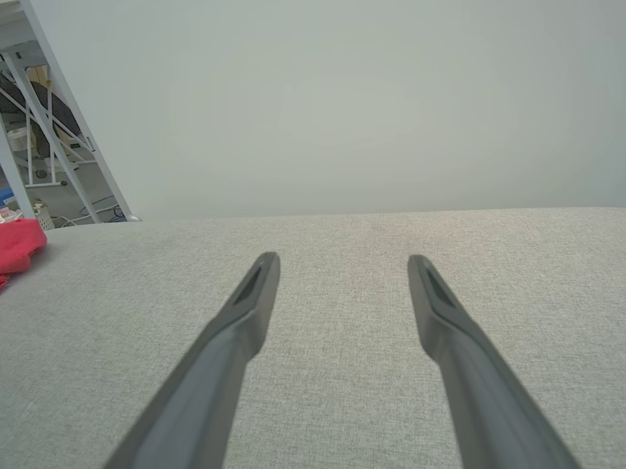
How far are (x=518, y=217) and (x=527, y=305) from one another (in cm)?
16.9

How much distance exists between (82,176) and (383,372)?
2.64 meters

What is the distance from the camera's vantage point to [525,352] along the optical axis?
0.23 meters

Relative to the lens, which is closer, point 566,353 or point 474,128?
point 566,353

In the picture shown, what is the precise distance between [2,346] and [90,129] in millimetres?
602

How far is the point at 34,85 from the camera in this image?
6.840 feet

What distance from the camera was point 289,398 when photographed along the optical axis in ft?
0.74

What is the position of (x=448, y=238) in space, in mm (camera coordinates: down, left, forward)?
(5, -160, 366)

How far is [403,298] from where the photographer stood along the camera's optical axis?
289mm

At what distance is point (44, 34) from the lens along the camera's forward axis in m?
0.66

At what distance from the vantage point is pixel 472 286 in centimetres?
28.9

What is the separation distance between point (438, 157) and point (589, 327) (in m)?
0.43

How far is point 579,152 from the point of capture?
53.2 cm

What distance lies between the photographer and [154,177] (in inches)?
31.23

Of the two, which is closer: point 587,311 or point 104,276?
point 587,311

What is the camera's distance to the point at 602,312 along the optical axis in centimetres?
24.3

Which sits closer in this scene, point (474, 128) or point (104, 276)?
point (104, 276)

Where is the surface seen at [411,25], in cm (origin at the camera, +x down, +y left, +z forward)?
(-33.5, -15.8, 49.4)

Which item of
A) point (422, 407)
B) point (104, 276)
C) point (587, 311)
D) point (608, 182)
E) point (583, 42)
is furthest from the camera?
point (608, 182)

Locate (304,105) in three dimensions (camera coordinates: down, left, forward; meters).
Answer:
(-0.245, 0.015, 0.607)

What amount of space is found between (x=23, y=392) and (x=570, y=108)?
792 millimetres

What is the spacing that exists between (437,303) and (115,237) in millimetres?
536

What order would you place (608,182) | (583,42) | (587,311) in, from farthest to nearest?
(608,182), (583,42), (587,311)
